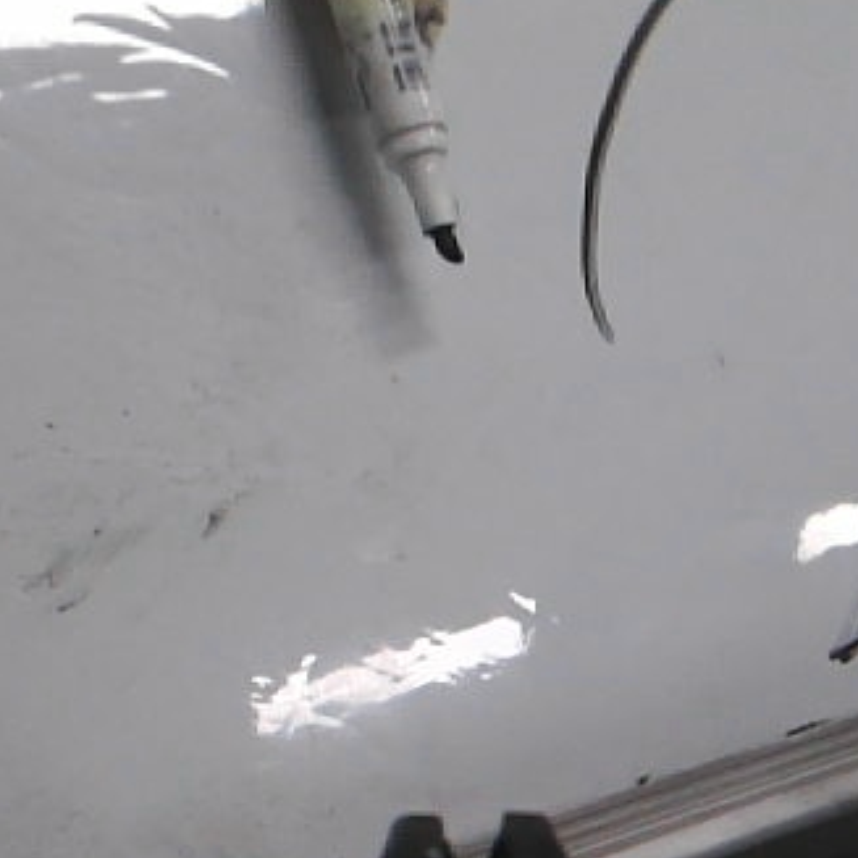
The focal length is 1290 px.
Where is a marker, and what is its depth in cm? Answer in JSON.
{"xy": [387, 80], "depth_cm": 24.8}
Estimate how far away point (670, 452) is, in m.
0.281
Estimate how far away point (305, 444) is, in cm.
25.1
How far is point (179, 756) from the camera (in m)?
0.236
